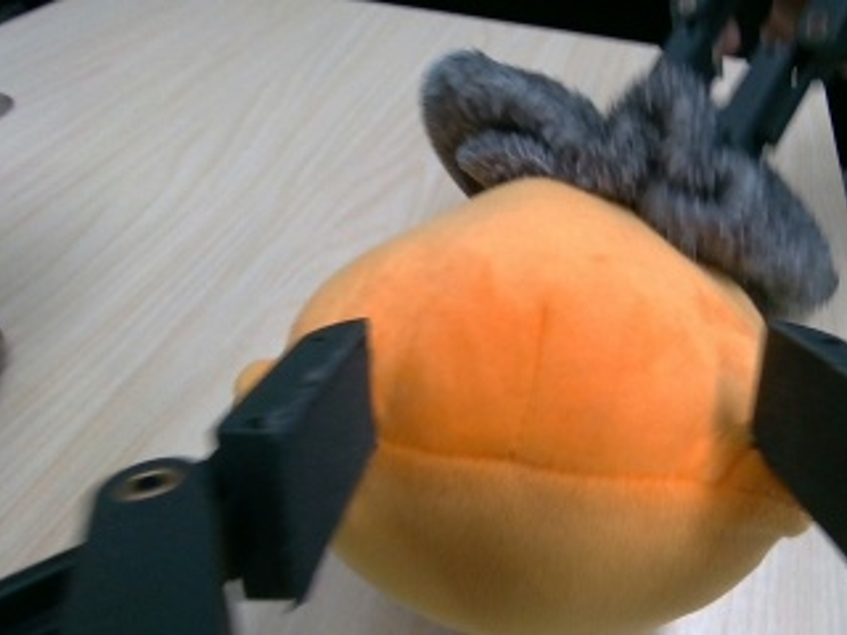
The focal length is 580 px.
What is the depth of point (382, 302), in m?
0.098
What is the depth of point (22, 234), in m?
0.272
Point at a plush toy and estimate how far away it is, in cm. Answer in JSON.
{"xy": [570, 506], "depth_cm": 8.9}
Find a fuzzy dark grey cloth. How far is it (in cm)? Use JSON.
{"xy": [514, 125], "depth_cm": 16.1}
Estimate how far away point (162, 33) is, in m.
0.426
